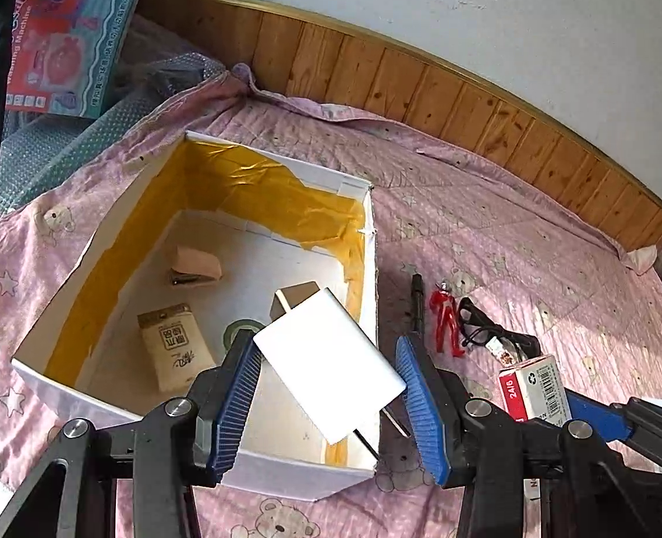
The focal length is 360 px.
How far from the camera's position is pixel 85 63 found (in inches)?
17.55

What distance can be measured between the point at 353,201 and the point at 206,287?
7.55 inches

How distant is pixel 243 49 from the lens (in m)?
0.673

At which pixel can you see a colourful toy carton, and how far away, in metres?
[89,3], 0.392 metres

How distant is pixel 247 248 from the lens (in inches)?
16.94

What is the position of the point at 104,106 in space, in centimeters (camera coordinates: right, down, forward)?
(-41.5, -28.9, 50.7)

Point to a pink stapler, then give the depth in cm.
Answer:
[194, 266], 34.8 cm

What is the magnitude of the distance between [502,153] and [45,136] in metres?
0.969

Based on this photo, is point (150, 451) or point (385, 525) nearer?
point (150, 451)

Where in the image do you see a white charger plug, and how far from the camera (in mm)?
[328, 370], 106 mm

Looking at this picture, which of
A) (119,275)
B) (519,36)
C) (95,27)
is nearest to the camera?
(119,275)

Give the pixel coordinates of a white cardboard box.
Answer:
(55, 376)

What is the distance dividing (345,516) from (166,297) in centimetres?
27.3

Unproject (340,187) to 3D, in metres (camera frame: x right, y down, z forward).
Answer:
(0.011, -0.091, 0.393)

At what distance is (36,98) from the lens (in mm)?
423

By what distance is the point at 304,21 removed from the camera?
617 mm

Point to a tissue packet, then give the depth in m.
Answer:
(176, 346), 0.287 m

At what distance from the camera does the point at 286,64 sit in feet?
2.260

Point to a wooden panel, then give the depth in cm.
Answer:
[444, 90], 67.2 cm

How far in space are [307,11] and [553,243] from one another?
0.752m

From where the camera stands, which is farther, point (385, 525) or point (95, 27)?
point (95, 27)

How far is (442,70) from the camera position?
64.3cm

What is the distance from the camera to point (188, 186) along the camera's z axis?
1.315 feet
